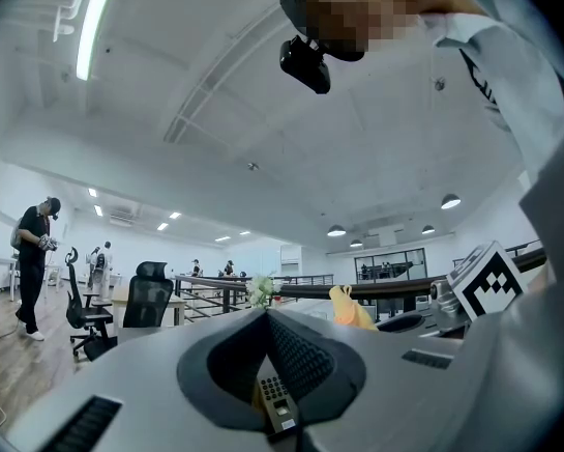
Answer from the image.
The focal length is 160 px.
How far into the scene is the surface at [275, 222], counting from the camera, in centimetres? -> 442.0 centimetres
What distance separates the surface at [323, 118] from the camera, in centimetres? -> 246.9 centimetres
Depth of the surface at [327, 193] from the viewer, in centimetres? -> 491.7 centimetres
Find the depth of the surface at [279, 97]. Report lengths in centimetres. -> 203.0 centimetres
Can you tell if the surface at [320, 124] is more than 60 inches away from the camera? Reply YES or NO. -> YES
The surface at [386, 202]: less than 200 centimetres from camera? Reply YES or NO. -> NO
